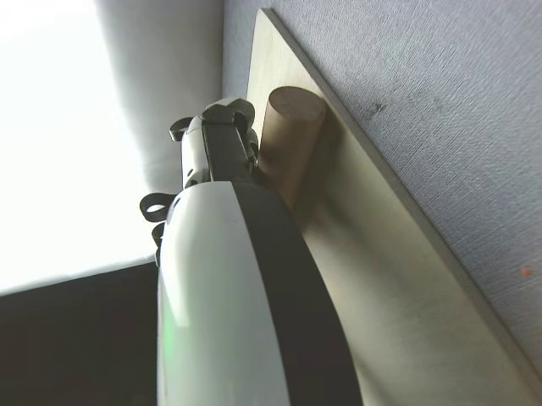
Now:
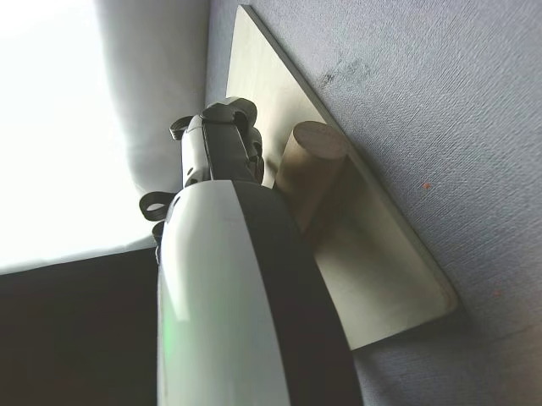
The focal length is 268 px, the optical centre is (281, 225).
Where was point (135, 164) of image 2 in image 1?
[152, 178]
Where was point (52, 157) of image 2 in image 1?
[67, 176]
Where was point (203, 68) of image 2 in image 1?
[218, 75]
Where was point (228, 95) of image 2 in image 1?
hidden
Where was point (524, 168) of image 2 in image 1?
out of view
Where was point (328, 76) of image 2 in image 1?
[380, 105]
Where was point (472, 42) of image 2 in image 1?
out of view
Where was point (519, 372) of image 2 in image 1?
out of view
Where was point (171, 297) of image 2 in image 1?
on the gripper
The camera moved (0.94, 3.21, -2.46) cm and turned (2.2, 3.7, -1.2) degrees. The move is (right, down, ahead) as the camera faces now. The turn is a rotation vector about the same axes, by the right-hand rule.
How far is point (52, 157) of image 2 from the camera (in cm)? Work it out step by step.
Same point in image 1: (67, 176)
Lens distortion: too large to triangulate
Estimated depth ≈ 32.3 cm
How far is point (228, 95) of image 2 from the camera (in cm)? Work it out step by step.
Same point in image 1: hidden, so can't triangulate
Estimated depth ≈ 23.1 cm
